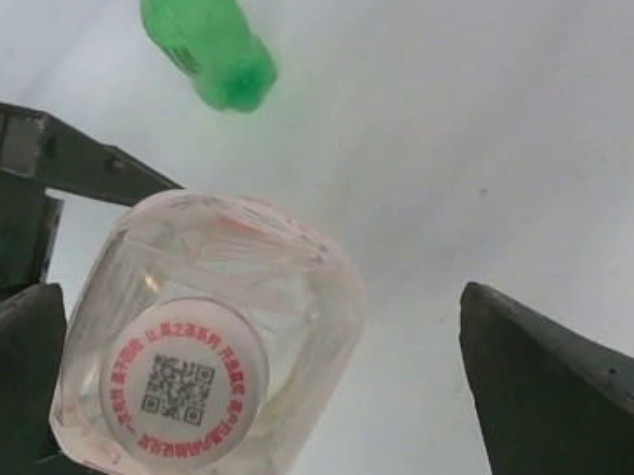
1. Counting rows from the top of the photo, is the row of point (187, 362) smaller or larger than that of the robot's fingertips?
larger
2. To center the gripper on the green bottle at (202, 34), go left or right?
left
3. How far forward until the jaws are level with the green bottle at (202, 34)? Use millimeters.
289 mm
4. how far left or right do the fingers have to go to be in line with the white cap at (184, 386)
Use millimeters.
left by 14 mm
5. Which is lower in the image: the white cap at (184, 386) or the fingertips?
the white cap at (184, 386)
